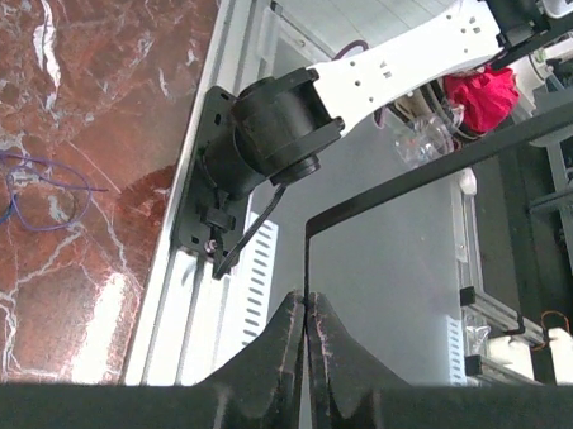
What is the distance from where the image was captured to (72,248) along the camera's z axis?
39.0cm

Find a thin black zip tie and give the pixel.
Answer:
(432, 172)

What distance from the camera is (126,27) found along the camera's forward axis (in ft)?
1.652

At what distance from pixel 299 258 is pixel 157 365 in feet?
0.672

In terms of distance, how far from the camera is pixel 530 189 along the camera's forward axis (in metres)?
3.529

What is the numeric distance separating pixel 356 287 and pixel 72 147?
34.9cm

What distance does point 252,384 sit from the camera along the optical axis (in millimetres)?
78

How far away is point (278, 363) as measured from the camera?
0.289 ft

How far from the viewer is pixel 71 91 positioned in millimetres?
438

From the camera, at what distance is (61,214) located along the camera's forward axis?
0.394 meters

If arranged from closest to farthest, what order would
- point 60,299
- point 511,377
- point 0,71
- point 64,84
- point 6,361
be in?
point 6,361 < point 60,299 < point 0,71 < point 64,84 < point 511,377

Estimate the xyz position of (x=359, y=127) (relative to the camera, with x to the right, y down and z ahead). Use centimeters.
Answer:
(10.7, -12.7, 72.5)

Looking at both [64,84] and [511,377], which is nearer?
[64,84]

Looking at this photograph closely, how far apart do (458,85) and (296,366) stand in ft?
2.576

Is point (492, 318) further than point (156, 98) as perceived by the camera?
Yes

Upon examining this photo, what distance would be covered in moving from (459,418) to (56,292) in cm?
38.7

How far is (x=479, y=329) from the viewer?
764 millimetres

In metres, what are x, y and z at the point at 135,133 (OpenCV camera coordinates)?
(-0.140, -0.074, 0.467)
